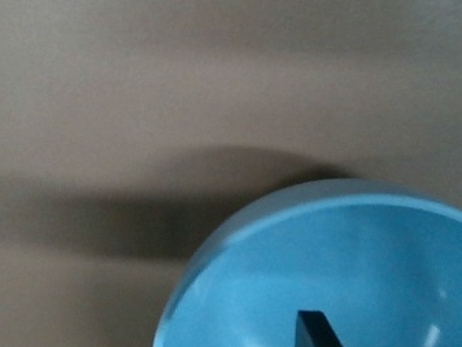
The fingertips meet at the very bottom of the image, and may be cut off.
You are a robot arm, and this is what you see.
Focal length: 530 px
How far forward must the end effector still travel before its fingertips draw even with the blue bowl at [362, 318] in cm? 4.9
Which way must you shift to be aligned with the blue bowl at [362, 318]: left or right? right
